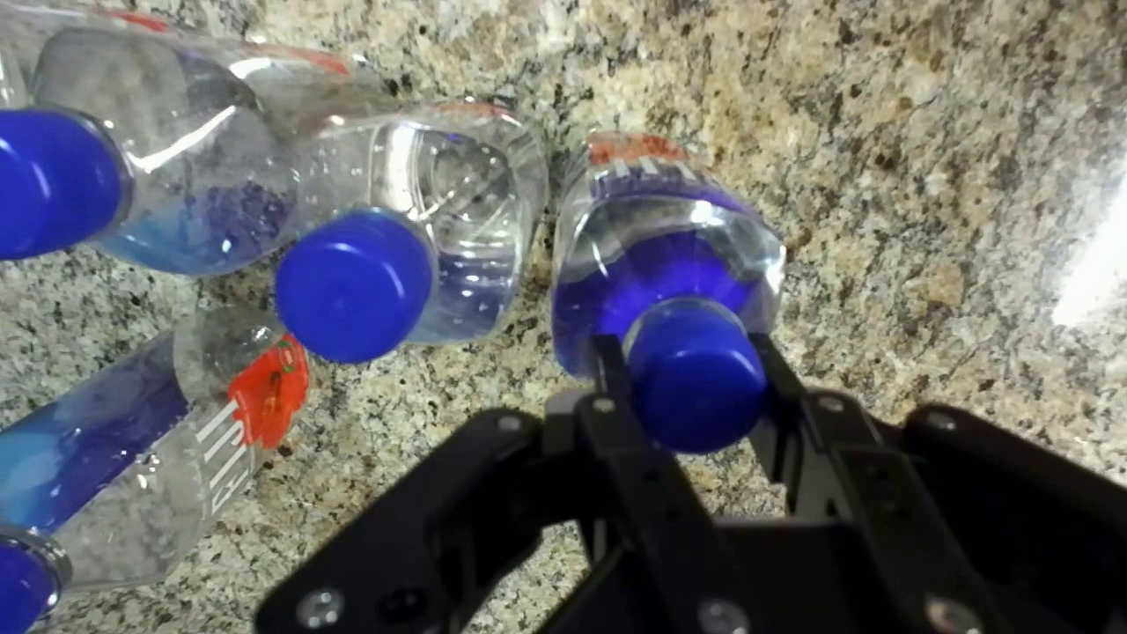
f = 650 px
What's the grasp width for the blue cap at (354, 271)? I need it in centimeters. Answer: About 2.8 centimeters.
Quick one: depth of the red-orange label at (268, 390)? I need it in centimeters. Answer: Roughly 28.7 centimeters.
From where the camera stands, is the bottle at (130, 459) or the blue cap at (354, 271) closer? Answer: The blue cap is nearer the lens.
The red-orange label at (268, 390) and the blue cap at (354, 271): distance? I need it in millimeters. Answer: Close to 186 millimeters.
